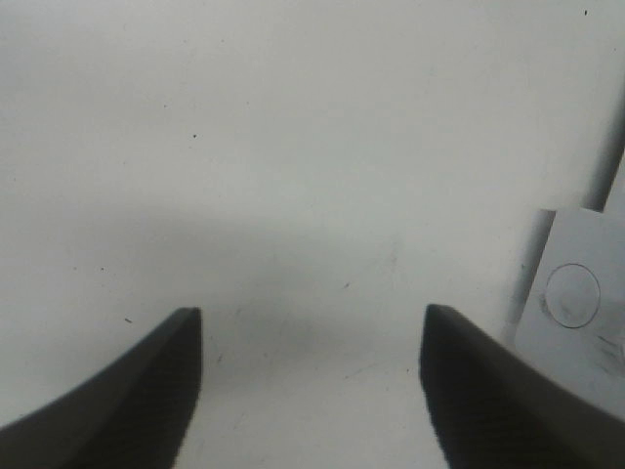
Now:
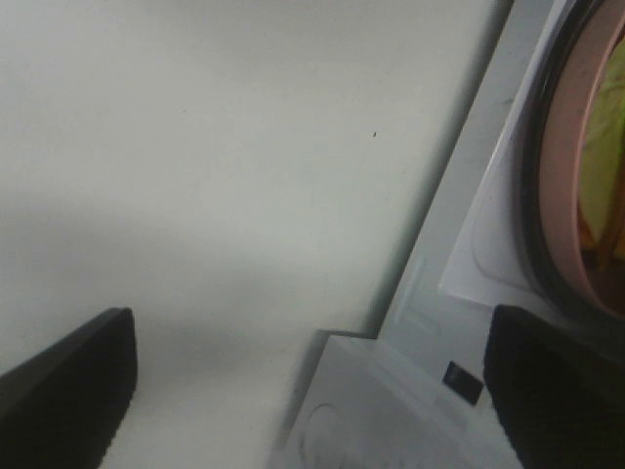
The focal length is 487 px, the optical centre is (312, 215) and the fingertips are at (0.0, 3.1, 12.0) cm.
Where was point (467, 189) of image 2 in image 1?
out of view
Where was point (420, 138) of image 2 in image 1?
out of view
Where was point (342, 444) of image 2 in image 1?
[595, 292]
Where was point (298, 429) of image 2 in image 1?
[536, 294]
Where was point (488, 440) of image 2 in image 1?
out of view
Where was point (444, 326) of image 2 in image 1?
out of view
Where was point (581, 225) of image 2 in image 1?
out of view
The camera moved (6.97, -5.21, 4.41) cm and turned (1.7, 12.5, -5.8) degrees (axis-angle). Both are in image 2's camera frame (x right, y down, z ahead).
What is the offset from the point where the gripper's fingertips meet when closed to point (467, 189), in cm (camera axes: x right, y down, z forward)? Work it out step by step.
Same point in image 1: out of view, so can't triangulate
Estimated depth ≈ 26.5 cm
Right of the camera = (x - centre x) × depth / focal length = (467 - 312) × 26.5 / 487 = 8.4 cm
Down from the camera = (y - centre y) × depth / focal length = (189 - 215) × 26.5 / 487 = -1.4 cm
From the fingertips = (right, down, depth) - fingertips = (8.4, -1.4, 26.5) - (0.0, 3.1, 12.0) = (8.4, -4.5, 14.5) cm
If I closed now, would that point be between the fingertips? no
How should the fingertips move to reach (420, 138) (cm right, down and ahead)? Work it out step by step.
Same point in image 1: out of view, so can't triangulate
Estimated depth ≈ 29.4 cm
Right of the camera = (x - centre x) × depth / focal length = (420 - 312) × 29.4 / 487 = 6.5 cm
Down from the camera = (y - centre y) × depth / focal length = (138 - 215) × 29.4 / 487 = -4.6 cm
From the fingertips = (right, down, depth) - fingertips = (6.5, -4.6, 29.4) - (0.0, 3.1, 12.0) = (6.5, -7.7, 17.4) cm
If I closed now, would that point be between the fingertips? no
